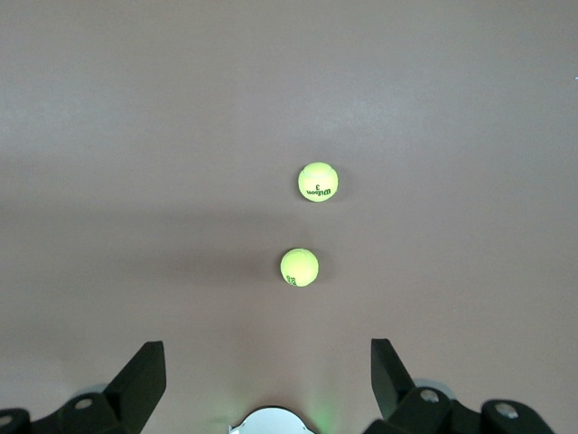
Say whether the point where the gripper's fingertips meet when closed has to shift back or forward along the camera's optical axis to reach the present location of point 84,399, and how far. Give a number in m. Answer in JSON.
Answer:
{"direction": "back", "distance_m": 0.059}

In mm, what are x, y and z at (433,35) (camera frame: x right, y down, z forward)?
(240, -307, 582)

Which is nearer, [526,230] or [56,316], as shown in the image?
[526,230]

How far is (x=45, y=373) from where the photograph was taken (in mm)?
728

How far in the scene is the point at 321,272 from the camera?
0.67 meters

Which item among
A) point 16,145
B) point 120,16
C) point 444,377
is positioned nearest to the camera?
point 120,16

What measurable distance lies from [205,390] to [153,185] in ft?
1.41

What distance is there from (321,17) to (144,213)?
1.535 ft

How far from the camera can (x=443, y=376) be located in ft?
2.29

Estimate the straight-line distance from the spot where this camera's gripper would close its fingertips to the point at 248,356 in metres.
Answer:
0.59

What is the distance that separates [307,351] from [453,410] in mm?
634

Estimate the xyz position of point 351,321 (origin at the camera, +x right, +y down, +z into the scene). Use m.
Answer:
(0.119, 0.202, 0.684)

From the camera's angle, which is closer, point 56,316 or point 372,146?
point 372,146

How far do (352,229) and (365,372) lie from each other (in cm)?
29.9

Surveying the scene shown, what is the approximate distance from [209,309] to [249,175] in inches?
10.88

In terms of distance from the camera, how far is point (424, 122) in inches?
23.99

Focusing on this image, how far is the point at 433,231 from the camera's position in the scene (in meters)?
0.65

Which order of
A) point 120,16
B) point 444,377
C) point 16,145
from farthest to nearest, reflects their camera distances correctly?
point 444,377 > point 16,145 > point 120,16

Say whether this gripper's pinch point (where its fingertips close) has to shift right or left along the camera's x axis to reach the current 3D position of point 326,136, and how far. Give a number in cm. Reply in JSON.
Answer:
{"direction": "right", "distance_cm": 7.4}

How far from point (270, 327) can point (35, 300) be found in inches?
18.76

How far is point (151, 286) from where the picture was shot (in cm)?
68.3

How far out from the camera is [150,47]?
0.60m

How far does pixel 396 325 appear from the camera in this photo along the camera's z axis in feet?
2.24

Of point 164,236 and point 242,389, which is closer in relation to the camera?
point 164,236

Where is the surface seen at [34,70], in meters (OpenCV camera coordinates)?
(-0.453, -0.262, 0.612)

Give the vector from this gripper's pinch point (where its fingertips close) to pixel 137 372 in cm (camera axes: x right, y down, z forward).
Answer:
(-4.4, -0.5, -3.9)

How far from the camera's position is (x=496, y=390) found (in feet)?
2.30
